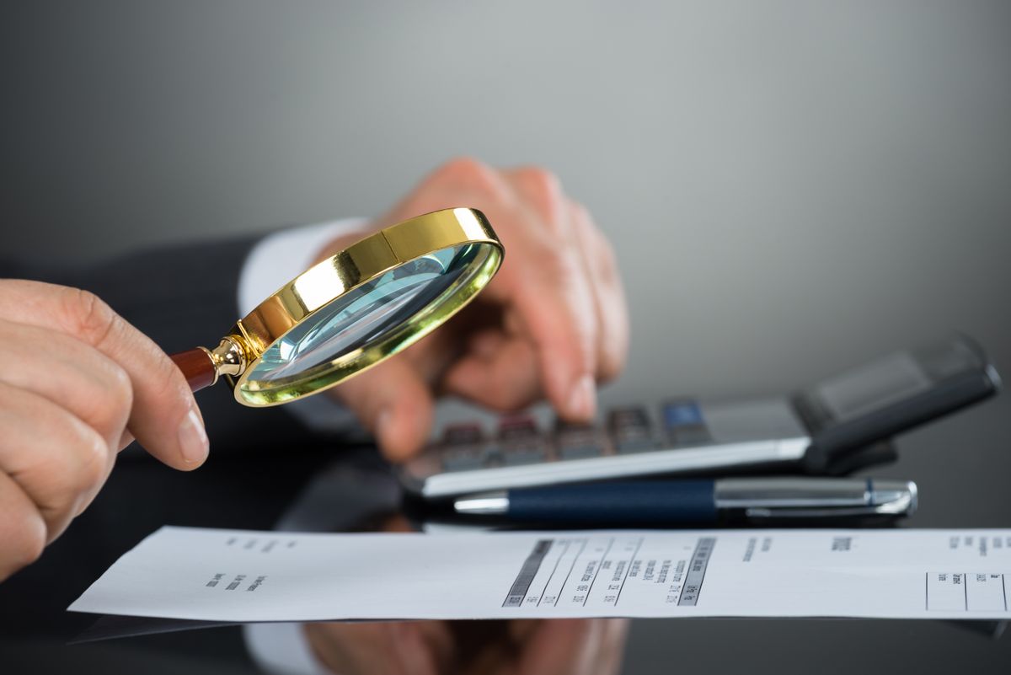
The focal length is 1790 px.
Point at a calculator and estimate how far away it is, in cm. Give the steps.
Position in the image: (714, 429)
Opposite edges: (399, 477), (997, 388)
Size in the image = sqrt((997 - 399)^2 + (477 - 388)^2) = 605 px
True size: about 19.6 cm
Distance from the camera = focal length * true size / size in the image = 1790 * 19.6 / 605 = 58.0 cm
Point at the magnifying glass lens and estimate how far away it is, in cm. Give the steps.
Position in the image: (371, 320)
Opposite edges: (246, 393), (496, 249)
Size in the image = sqrt((496 - 246)^2 + (393 - 249)^2) = 289 px
True size: about 8.0 cm
Distance from the camera = focal length * true size / size in the image = 1790 * 8.0 / 289 = 49.6 cm
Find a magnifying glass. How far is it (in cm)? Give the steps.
Position in the image: (353, 308)
Opposite edges: (195, 390), (492, 235)
Size in the image = sqrt((492 - 195)^2 + (390 - 235)^2) = 335 px
True size: about 8.9 cm
Distance from the camera = focal length * true size / size in the image = 1790 * 8.9 / 335 = 47.6 cm
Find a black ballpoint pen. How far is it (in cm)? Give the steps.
Position in the image: (696, 502)
Opposite edges: (457, 506), (914, 494)
Size in the image = sqrt((914 - 457)^2 + (506 - 494)^2) = 457 px
True size: about 13.4 cm
Distance from the camera = focal length * true size / size in the image = 1790 * 13.4 / 457 = 52.5 cm
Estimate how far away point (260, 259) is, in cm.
74.5
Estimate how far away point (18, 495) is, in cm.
42.6
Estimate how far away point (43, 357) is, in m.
0.434
